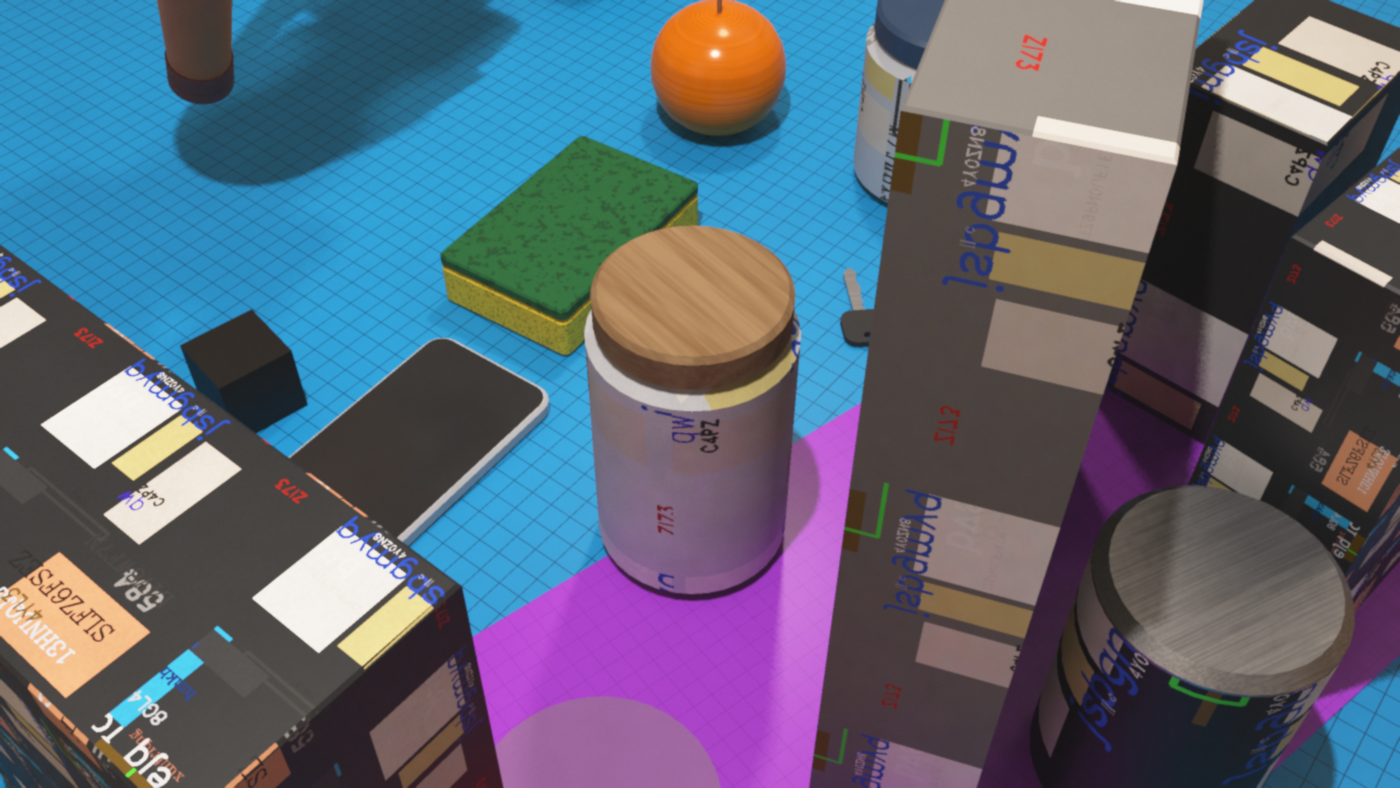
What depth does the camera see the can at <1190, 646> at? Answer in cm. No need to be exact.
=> 38 centimeters
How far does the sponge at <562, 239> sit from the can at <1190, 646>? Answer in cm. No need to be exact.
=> 34 centimeters
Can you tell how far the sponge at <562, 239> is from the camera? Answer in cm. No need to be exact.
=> 62 centimeters
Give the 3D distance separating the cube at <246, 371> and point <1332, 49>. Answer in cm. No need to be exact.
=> 44 centimeters
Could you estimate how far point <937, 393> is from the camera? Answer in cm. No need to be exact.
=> 31 centimeters
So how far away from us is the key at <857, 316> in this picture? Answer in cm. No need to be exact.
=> 63 centimeters
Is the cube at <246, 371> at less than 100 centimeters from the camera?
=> yep
